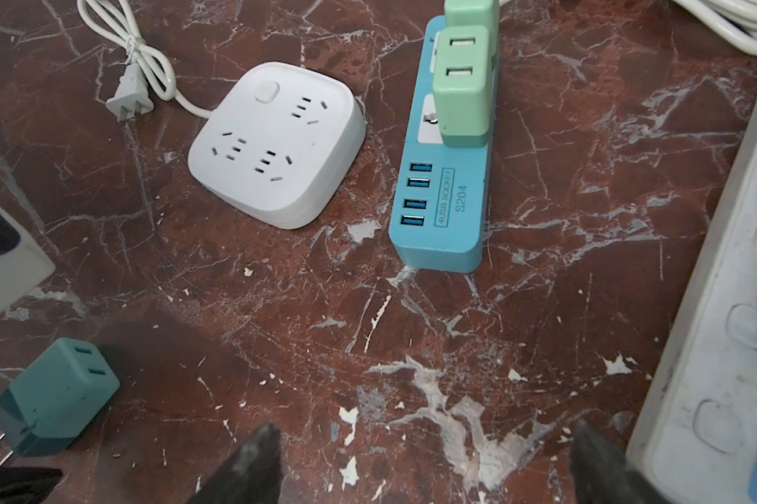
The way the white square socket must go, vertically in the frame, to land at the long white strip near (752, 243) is down.
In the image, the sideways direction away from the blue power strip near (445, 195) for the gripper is left.
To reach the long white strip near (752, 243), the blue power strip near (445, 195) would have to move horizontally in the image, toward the right.
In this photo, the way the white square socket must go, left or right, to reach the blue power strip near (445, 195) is right.
